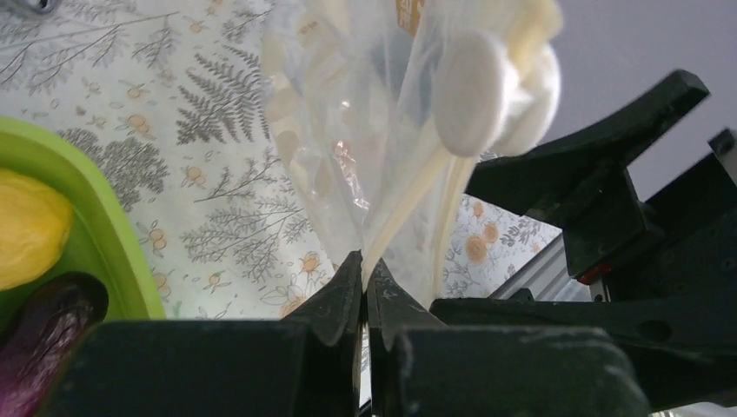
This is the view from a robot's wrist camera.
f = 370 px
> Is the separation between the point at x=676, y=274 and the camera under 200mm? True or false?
true
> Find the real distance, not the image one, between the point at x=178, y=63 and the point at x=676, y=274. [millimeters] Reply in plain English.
It's about 383mm.
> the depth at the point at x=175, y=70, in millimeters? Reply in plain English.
About 329mm from the camera.
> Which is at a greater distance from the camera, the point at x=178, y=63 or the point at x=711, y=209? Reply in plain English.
The point at x=178, y=63, by depth.
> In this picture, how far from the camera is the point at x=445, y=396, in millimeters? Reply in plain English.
I'd say 30mm.
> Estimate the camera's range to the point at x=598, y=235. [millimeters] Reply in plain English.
It's 195mm away.
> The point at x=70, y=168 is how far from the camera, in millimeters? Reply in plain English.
Maybe 218mm.
